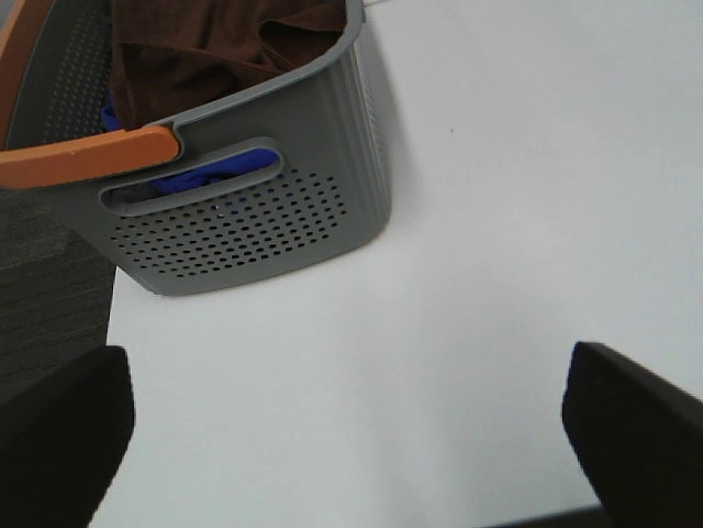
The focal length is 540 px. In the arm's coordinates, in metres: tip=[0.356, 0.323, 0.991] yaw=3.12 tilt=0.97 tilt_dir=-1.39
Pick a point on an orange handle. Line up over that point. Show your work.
Orange handle: pixel (88, 157)
Where the gripper would land: (454, 518)
Gap right in the picture ≈ -0.173 m
Gap up in the picture ≈ 0.168 m
Picture right, in the arm's axes = (cos(yaw), sin(yaw)) = (cos(3.12), sin(3.12)) = (-1.000, 0.022)
Picture up, in the arm's axes = (-sin(yaw), cos(yaw)) = (-0.022, -1.000)
Move = gap right × picture right + gap up × picture up = -0.173 × (-1.000, 0.022) + 0.168 × (-0.022, -1.000) = (0.169, -0.172) m
New position = tip + move = (0.356, 0.323) + (0.169, -0.172) = (0.525, 0.151) m
Distance to move = √(0.169² + (-0.172)²) = 0.241 m
Already lined up (within 0.02 m)? 0.241 ≥ 0.02, so no
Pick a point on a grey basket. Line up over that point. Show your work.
Grey basket: pixel (253, 209)
Where the gripper would land: (454, 518)
Gap right in the picture ≈ -0.113 m
Gap up in the picture ≈ 0.186 m
Picture right, in the arm's axes = (cos(yaw), sin(yaw)) = (cos(3.12), sin(3.12)) = (-1.000, 0.022)
Picture up, in the arm's axes = (-sin(yaw), cos(yaw)) = (-0.022, -1.000)
Move = gap right × picture right + gap up × picture up = -0.113 × (-1.000, 0.022) + 0.186 × (-0.022, -1.000) = (0.109, -0.188) m
New position = tip + move = (0.356, 0.323) + (0.109, -0.188) = (0.465, 0.135) m
Distance to move = √(0.109² + (-0.188)²) = 0.217 m
Already lined up (within 0.02 m)? 0.217 ≥ 0.02, so no
